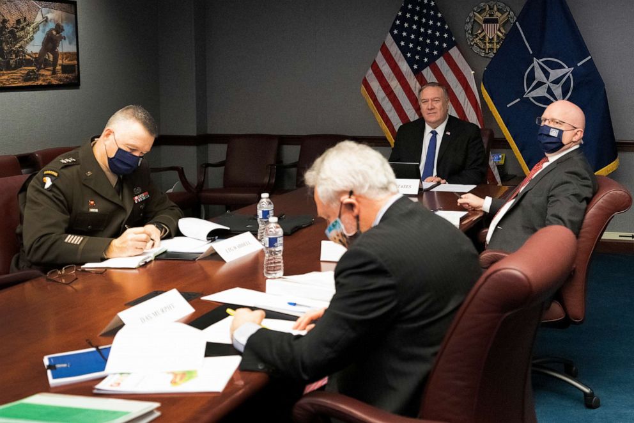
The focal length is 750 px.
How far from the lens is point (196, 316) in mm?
2236

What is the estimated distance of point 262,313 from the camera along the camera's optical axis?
6.89 ft

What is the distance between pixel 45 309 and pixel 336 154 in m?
1.04

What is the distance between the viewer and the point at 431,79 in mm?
6688

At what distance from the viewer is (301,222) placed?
3625 mm

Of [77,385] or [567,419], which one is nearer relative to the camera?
[77,385]

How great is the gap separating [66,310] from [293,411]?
86 cm

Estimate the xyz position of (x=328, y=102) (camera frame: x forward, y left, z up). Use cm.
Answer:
(726, -11, 105)

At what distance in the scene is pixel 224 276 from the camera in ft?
8.86

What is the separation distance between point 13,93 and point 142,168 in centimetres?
239

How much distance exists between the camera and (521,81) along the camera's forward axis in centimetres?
635

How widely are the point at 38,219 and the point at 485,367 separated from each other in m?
2.09

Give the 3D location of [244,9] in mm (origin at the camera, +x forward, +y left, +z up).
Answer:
(7387, 713, 1985)

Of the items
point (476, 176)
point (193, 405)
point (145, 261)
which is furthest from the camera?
point (476, 176)

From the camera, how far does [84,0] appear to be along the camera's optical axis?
621 centimetres

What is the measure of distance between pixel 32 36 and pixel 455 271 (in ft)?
15.5

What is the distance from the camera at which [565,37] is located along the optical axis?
6203 mm

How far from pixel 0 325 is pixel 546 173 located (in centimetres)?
252

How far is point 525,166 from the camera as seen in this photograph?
20.8 feet

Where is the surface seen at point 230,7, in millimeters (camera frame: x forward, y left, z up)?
(7430, 856, 2015)

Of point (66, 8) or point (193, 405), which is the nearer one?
point (193, 405)

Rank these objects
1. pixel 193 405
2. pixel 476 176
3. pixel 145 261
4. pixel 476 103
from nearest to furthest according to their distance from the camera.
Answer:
pixel 193 405 → pixel 145 261 → pixel 476 176 → pixel 476 103
